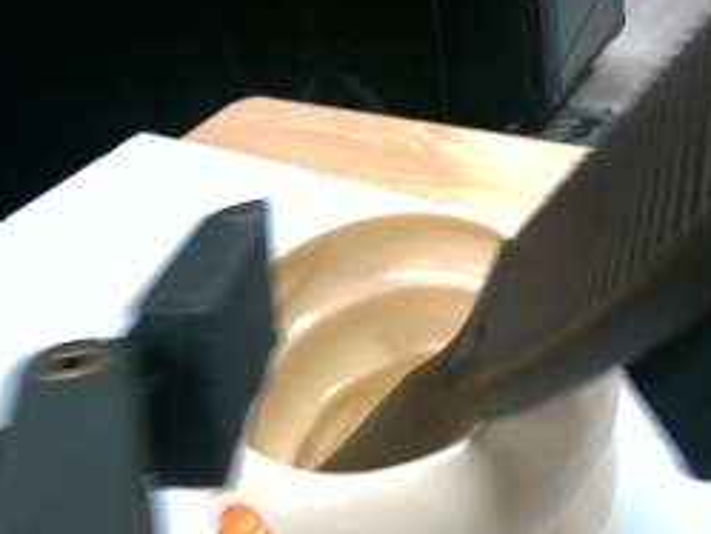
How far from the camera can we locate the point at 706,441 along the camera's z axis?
89 millimetres

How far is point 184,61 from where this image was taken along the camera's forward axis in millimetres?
1224

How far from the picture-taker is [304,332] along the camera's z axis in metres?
0.182

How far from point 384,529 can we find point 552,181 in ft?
0.920

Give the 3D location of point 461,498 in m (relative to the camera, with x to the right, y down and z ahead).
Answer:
(0.019, 0.041, 0.108)

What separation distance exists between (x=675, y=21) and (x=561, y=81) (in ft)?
2.194

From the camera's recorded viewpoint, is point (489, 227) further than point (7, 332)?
No

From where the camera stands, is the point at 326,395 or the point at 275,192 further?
the point at 275,192

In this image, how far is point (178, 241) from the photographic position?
14.74 inches

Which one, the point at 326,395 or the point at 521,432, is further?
the point at 326,395

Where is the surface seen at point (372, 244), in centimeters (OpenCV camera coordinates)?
(0.5, -0.6, 17.4)

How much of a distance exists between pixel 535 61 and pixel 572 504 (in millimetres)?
1435

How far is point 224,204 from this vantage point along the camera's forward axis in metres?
0.395

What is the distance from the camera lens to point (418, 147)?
419 millimetres

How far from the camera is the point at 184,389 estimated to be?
0.080m

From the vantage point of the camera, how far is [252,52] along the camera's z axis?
4.364 ft

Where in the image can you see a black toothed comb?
[703, 187]

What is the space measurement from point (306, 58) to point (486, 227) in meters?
1.346
